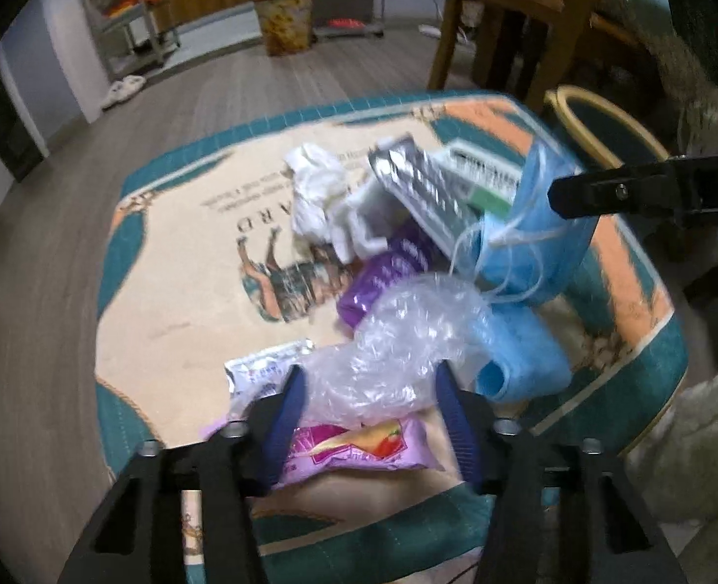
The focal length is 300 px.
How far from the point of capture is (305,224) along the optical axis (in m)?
0.188

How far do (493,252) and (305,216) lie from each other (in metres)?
0.117

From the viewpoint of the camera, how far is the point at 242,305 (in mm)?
189

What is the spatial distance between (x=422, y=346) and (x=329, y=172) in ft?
0.486

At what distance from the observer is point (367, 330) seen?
134 mm

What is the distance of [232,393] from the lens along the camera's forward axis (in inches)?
6.31

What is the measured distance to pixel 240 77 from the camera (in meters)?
0.846

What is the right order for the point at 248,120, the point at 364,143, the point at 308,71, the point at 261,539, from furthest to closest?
the point at 308,71
the point at 248,120
the point at 364,143
the point at 261,539

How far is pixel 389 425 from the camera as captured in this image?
0.420ft

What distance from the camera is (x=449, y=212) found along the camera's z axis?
0.553ft

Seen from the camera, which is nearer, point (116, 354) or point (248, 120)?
point (116, 354)

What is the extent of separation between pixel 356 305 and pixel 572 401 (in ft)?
0.508

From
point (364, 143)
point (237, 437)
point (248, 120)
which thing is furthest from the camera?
point (248, 120)

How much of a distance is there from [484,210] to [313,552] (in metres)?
0.242

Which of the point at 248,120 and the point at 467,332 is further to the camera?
the point at 248,120

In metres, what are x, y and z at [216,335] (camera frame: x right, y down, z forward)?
(-0.093, 0.028, 0.179)

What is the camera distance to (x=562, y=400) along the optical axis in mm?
153

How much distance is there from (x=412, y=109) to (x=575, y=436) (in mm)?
342

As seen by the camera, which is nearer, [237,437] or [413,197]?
[237,437]

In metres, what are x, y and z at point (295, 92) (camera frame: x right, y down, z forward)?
(-0.197, -0.595, 0.748)

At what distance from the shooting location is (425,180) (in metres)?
0.171

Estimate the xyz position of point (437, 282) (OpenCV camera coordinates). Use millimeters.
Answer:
(39, -5, 148)

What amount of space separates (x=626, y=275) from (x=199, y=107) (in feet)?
3.694
